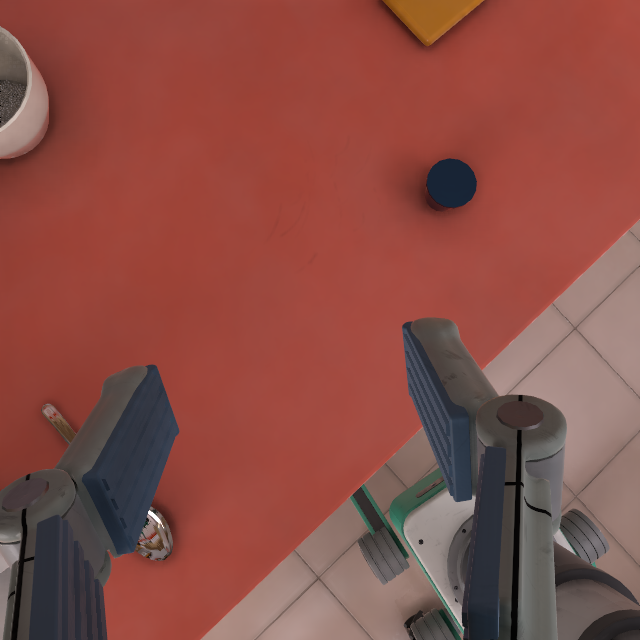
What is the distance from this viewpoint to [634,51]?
41.5 cm

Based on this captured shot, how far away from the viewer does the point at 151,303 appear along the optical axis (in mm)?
368

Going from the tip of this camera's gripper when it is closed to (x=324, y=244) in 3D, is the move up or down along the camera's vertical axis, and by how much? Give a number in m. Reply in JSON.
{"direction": "up", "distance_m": 0.078}

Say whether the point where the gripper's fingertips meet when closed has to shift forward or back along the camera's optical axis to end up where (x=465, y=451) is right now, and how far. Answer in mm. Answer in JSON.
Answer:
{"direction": "back", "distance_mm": 31}

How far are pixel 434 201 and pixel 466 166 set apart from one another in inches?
1.35

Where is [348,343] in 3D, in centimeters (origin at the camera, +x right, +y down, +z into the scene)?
(2.2, 1.8, 37.4)

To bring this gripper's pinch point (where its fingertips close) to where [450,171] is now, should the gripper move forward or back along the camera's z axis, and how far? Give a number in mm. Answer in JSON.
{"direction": "forward", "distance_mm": 240}

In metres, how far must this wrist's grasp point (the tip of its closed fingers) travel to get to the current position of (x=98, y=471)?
0.047

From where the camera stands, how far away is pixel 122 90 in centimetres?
38.5

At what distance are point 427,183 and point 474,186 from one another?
0.035m

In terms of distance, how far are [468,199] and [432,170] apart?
0.112ft

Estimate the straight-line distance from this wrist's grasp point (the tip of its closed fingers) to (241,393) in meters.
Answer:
0.247

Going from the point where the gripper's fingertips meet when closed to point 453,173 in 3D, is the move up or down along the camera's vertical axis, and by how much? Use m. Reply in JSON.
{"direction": "up", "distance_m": 0.129}

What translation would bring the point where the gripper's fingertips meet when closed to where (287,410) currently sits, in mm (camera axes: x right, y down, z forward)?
(-16, 48, 240)

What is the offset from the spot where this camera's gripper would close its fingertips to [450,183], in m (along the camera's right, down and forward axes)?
(0.105, -0.121, 0.239)

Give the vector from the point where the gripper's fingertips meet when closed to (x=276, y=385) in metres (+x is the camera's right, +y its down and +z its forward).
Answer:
(-0.024, 0.029, 0.242)

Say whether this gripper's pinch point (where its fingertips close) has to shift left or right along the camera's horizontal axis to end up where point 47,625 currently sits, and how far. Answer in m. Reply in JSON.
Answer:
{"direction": "left", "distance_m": 0.028}

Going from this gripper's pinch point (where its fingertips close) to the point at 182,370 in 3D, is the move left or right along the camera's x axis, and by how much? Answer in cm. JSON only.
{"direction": "left", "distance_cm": 9.3}

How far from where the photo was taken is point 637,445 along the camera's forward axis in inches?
50.15

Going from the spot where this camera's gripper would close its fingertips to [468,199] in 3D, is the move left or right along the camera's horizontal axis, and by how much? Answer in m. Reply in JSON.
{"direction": "right", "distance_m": 0.119}
